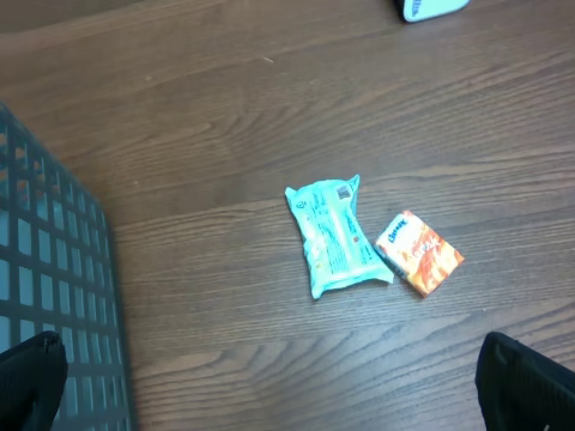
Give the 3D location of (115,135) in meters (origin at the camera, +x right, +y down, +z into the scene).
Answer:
(-0.233, -0.108, 0.514)

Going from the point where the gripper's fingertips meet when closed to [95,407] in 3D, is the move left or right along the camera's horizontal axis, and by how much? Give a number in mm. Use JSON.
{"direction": "left", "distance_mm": 144}

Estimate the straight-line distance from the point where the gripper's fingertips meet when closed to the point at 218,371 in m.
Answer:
0.334

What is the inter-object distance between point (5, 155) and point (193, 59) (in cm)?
34.0

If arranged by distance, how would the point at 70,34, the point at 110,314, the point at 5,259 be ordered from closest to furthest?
the point at 5,259 → the point at 110,314 → the point at 70,34

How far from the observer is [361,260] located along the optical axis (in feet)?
1.287

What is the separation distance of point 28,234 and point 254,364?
0.244 meters

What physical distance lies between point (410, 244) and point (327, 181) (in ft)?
0.377

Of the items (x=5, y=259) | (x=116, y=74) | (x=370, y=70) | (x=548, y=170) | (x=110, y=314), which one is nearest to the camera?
(x=5, y=259)

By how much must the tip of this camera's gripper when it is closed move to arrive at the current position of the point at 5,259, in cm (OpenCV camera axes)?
(-17.1, -0.6, 13.9)

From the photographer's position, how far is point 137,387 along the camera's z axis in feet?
1.310

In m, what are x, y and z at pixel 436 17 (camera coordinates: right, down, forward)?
(0.197, -0.262, 0.523)

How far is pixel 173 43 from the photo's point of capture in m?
0.560

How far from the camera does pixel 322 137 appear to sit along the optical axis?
18.86 inches

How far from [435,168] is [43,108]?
54.1 centimetres

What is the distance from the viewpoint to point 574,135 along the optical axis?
17.56 inches

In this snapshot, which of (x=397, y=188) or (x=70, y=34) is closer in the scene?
(x=397, y=188)

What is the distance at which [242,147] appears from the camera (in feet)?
1.593

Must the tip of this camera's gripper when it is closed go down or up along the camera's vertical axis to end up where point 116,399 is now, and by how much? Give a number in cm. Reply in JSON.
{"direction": "down", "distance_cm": 13.0}

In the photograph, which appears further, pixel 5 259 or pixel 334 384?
pixel 334 384

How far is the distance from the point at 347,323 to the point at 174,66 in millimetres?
418

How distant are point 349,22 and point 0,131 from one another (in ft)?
1.465

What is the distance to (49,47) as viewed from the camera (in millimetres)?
587

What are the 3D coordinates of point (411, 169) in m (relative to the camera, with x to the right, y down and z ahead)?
(0.141, -0.053, 0.452)

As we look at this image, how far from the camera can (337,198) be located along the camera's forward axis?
41.8cm

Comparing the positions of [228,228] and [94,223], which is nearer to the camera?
[94,223]

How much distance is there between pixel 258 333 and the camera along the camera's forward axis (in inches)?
16.01
